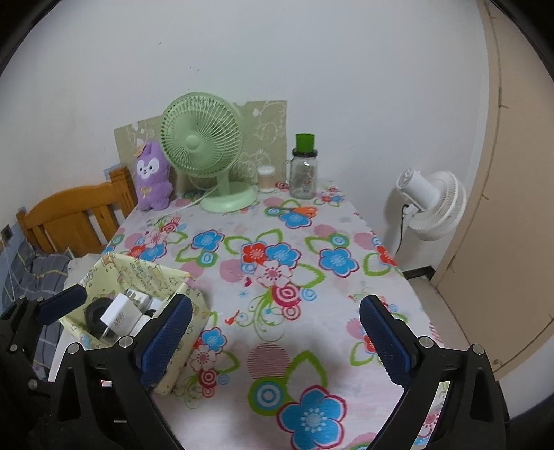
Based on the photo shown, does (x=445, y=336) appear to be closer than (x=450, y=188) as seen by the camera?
No

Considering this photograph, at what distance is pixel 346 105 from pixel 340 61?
158mm

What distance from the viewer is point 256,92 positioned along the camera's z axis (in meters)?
0.531

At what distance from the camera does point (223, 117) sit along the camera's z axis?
38.3 cm

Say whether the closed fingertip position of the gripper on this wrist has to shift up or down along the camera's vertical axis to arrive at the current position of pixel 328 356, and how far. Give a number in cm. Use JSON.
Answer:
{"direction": "down", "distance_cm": 12.7}

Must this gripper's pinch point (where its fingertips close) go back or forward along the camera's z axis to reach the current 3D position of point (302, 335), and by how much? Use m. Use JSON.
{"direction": "forward", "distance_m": 0.153}

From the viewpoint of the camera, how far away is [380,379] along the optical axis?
21.3 centimetres

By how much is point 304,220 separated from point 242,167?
0.992 feet

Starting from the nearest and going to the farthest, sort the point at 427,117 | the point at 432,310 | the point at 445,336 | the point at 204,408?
the point at 204,408, the point at 427,117, the point at 445,336, the point at 432,310

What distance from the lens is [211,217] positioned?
543 millimetres

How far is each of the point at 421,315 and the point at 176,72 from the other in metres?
0.852

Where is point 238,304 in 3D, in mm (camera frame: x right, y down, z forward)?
(-59, 109, 330)

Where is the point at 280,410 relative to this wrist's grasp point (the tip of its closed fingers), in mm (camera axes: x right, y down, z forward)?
(6, 173, 65)

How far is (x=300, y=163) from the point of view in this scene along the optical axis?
1.810 ft

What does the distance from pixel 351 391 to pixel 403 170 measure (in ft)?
2.708

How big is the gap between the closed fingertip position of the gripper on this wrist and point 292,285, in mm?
235

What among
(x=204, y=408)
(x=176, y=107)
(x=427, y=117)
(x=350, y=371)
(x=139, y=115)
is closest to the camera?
(x=204, y=408)

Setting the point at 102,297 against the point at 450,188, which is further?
the point at 450,188

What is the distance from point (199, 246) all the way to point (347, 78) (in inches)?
26.18

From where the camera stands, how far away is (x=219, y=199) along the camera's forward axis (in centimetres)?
57.9

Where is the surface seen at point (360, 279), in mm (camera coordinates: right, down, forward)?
(156, 78, 361)

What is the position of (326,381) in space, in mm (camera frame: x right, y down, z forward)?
(66, 186, 223)

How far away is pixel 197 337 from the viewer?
0.894 feet

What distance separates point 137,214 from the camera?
1.914 ft

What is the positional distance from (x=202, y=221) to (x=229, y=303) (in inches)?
10.87

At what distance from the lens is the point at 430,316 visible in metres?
0.987

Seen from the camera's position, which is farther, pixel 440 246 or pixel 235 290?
pixel 440 246
